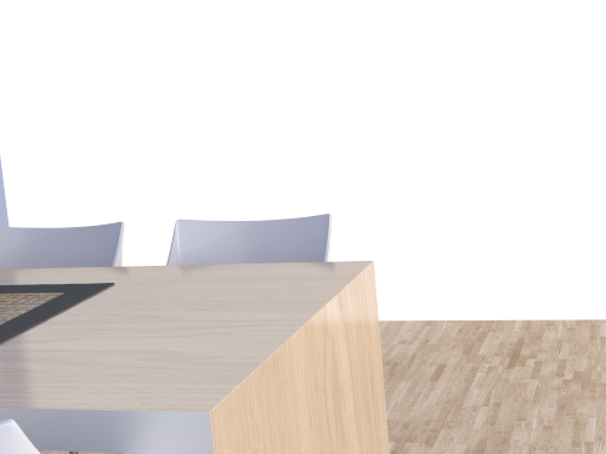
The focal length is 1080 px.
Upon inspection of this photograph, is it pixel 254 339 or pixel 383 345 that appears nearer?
pixel 254 339

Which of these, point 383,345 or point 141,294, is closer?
point 141,294

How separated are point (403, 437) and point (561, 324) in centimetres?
132

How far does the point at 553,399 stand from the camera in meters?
3.57

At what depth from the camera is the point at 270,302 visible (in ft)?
7.21

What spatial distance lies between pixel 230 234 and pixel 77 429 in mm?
1305

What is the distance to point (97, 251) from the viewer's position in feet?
9.92

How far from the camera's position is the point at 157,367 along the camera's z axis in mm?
1823

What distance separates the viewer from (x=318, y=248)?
2.80 metres

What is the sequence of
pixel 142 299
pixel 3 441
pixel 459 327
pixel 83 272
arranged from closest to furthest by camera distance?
pixel 3 441 < pixel 142 299 < pixel 83 272 < pixel 459 327

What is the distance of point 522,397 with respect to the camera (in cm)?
362

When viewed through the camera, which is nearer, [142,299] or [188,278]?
[142,299]

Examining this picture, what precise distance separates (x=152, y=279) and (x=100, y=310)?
0.89 ft

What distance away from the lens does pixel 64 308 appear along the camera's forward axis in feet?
7.53

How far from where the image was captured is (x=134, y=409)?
162 centimetres

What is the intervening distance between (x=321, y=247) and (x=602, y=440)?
109 centimetres

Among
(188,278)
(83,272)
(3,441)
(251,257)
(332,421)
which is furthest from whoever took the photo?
(251,257)

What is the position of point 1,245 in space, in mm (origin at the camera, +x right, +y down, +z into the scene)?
(-863, 53, 3094)

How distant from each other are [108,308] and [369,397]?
62 cm

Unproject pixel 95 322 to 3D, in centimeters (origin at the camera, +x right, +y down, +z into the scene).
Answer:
(-42, 19, 217)

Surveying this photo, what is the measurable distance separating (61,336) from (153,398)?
1.59 feet

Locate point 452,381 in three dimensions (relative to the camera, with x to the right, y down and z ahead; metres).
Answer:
(0.53, 0.55, 3.84)

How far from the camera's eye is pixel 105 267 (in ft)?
8.92
